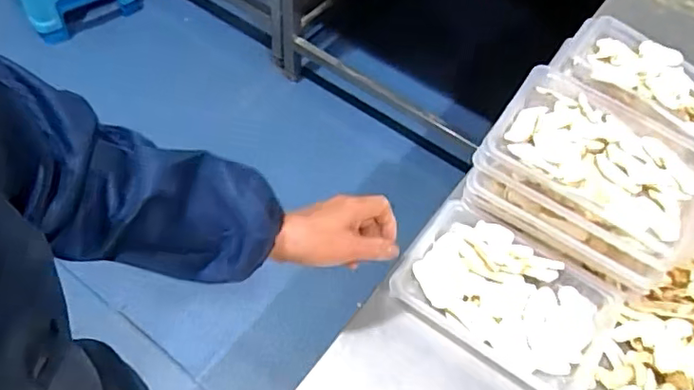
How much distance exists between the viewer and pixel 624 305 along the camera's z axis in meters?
0.598

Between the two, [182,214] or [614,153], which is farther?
[614,153]

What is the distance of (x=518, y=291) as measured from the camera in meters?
0.593

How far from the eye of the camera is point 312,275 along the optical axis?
134.1cm

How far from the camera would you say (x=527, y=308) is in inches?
23.01

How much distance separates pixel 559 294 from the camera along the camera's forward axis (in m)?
0.602

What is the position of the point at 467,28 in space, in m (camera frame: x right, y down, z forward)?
(0.437, -0.602, 2.066)

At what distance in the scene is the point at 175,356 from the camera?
1.242 metres

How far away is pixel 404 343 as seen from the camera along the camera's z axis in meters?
0.575

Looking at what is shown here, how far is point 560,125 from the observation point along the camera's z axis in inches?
22.68

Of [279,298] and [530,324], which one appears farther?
[279,298]

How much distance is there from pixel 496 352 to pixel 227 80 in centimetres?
151.0

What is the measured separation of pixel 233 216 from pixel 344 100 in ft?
4.430

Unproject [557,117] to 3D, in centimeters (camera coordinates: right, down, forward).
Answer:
(21.5, -7.9, 58.1)

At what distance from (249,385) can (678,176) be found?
38.10 inches

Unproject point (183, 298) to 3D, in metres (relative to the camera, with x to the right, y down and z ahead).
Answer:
(-0.381, 0.241, 1.307)

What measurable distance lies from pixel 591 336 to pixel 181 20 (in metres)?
1.691

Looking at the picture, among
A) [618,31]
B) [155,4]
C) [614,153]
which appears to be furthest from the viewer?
[155,4]

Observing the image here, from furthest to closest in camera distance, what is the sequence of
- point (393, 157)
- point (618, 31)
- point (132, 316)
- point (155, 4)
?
point (155, 4) → point (393, 157) → point (132, 316) → point (618, 31)

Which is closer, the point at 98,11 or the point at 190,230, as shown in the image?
the point at 190,230

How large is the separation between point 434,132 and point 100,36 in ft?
3.846

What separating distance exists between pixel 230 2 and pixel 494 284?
153.9 cm

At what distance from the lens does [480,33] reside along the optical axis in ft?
6.762
